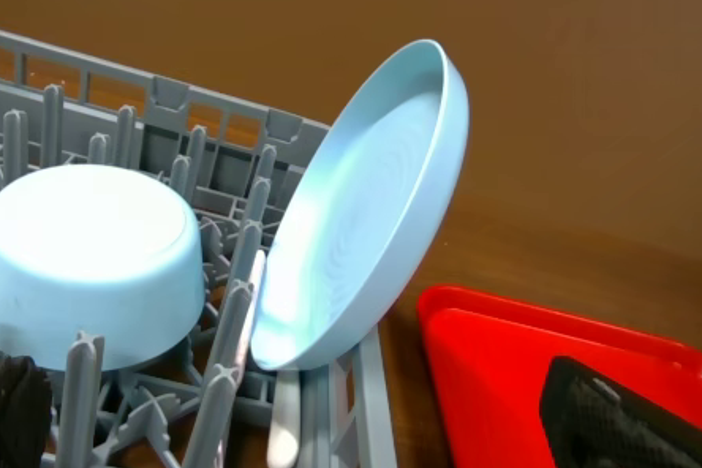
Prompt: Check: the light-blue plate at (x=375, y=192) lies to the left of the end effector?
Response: no

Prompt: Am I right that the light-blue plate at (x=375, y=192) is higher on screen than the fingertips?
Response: yes

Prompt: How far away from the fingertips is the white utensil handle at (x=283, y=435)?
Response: 17.1 centimetres

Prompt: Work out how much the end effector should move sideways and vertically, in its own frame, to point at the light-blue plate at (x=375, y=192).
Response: right by 4.2 centimetres; down by 4.3 centimetres

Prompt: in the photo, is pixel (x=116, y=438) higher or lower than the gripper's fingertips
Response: lower

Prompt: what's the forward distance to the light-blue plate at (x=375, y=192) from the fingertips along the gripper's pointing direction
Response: 17.7 centimetres

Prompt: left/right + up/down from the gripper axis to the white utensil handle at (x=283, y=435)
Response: left by 0.6 centimetres; down by 13.7 centimetres

